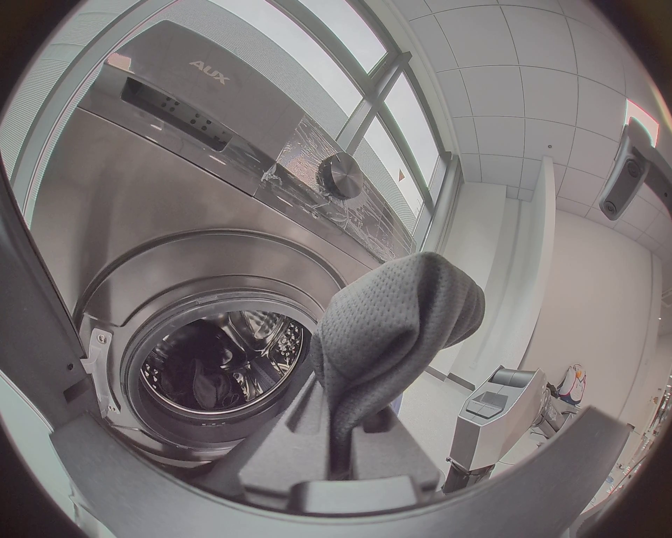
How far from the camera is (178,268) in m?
0.140

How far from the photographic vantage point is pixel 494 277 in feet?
6.237

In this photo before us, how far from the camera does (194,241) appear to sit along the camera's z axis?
0.472 ft

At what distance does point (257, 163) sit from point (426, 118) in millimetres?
2444

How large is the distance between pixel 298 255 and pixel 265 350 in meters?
0.501

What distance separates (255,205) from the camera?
163 millimetres

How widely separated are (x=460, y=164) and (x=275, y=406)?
3.282 meters

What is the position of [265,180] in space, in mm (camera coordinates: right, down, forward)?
(-68, -85, 159)

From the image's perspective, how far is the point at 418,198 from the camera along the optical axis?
6.497ft

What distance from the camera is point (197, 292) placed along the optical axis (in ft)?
0.512

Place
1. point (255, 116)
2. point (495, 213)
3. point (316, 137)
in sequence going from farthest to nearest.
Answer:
point (495, 213)
point (316, 137)
point (255, 116)

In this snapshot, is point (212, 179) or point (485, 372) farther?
point (485, 372)

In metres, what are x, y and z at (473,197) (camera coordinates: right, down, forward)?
(2.093, -1.073, 2.248)

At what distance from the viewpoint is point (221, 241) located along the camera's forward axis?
16.1 cm

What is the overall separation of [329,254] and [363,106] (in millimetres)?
1366

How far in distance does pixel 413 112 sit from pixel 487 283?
2.221m

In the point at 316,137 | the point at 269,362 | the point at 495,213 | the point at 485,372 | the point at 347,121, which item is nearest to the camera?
the point at 316,137

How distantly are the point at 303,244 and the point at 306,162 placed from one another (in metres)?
0.093

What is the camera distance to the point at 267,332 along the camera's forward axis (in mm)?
571

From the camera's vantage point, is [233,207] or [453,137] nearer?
[233,207]

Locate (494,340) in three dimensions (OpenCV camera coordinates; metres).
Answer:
(2.024, 0.928, 1.744)

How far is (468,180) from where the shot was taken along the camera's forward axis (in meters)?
2.348
